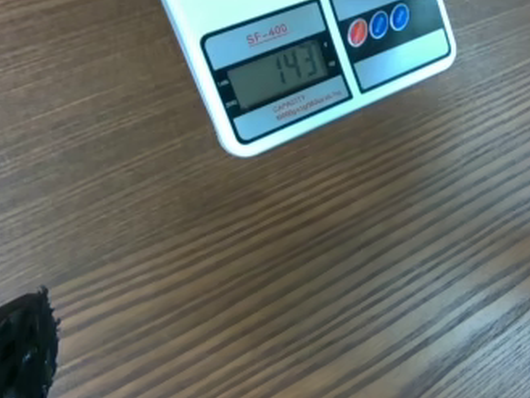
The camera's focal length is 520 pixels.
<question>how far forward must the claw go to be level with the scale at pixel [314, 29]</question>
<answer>0.195 m ahead.</answer>
